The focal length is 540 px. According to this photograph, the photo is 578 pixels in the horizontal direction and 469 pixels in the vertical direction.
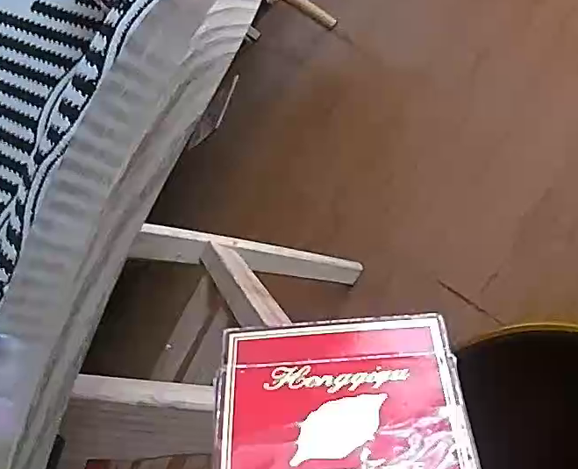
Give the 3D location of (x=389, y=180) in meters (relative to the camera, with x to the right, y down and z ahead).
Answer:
(0.166, -0.094, 0.897)

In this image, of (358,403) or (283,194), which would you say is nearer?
(358,403)

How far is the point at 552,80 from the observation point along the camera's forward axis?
701 mm

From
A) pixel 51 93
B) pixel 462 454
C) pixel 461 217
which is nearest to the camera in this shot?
pixel 462 454

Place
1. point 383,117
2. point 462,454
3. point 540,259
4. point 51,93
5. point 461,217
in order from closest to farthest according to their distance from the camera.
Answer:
point 462,454 < point 540,259 < point 461,217 < point 383,117 < point 51,93

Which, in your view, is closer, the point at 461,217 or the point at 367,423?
the point at 367,423

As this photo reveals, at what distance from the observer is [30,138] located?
1.54m

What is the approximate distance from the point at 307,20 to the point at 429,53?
0.67 metres

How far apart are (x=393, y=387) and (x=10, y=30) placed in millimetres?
1818

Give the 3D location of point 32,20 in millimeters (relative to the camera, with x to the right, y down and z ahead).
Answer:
(-819, -722, 1496)

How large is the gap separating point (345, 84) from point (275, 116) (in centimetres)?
27.3

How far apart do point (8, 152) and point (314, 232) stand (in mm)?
1118

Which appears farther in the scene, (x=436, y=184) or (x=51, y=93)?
(x=51, y=93)

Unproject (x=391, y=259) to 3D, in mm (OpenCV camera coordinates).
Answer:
(154, 37, 806)

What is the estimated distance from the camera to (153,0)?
1103 mm

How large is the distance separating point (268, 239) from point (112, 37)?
1.911 feet

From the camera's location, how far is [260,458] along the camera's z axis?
0.341ft

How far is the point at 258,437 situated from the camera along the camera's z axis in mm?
108

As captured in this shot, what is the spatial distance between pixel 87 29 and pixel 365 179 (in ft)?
3.60

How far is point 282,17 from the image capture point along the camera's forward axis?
5.622 ft

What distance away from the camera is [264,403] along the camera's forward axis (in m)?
0.12

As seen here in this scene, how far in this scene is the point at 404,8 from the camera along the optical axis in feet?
3.74

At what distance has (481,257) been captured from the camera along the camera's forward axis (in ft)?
2.19
